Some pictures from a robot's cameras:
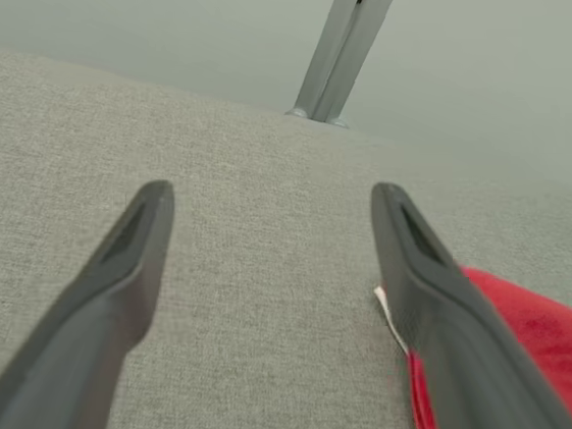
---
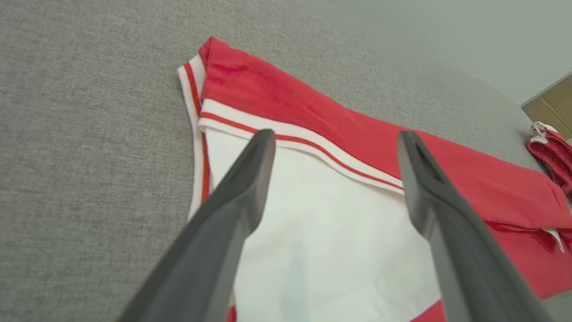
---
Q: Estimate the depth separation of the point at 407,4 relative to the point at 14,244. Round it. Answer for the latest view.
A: 0.56m
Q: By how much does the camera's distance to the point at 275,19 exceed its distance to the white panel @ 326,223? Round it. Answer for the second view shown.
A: 0.09m
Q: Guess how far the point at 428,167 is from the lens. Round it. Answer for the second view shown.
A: 0.08m
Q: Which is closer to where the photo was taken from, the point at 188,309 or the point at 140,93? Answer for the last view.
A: The point at 188,309
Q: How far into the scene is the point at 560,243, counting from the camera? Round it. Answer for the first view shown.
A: 0.40m
